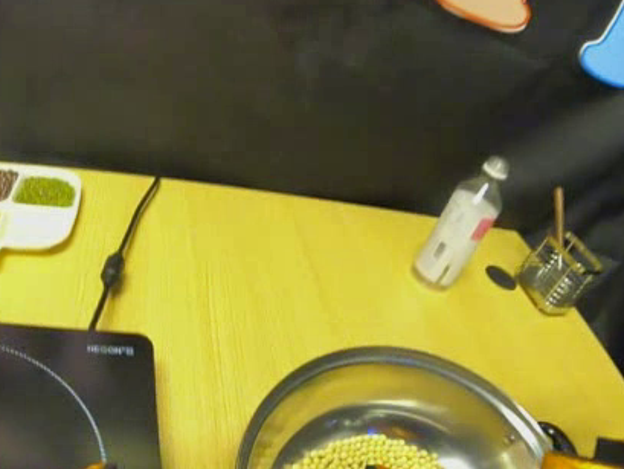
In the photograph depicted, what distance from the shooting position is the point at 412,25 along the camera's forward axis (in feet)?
1.686

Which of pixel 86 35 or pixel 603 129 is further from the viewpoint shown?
pixel 603 129

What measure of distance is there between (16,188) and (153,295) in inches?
8.82

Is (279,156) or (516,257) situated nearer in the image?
(279,156)

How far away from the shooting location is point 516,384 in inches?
19.11

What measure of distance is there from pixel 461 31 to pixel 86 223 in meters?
0.503

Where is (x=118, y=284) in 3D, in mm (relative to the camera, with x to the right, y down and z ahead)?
(-179, 52, 423)

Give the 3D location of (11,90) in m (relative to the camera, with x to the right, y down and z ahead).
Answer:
(-0.346, -0.203, 0.475)

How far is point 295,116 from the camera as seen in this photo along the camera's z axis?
585mm

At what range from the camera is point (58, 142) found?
1.770 feet

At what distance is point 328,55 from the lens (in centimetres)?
53.0

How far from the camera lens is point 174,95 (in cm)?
53.2

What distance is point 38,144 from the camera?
0.534 m

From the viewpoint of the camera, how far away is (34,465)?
0.710 feet

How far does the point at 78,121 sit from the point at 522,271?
0.639 meters

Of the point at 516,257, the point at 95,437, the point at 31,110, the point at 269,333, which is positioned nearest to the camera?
the point at 95,437

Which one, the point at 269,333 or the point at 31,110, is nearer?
the point at 269,333

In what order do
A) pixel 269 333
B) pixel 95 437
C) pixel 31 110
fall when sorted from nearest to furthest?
1. pixel 95 437
2. pixel 269 333
3. pixel 31 110

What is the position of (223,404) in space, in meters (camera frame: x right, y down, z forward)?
(-0.067, 0.150, 0.355)

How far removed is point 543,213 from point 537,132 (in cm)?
18.9

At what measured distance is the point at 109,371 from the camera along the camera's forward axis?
294 mm

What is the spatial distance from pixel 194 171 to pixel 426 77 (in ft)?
1.073

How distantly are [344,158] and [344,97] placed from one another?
0.102 meters
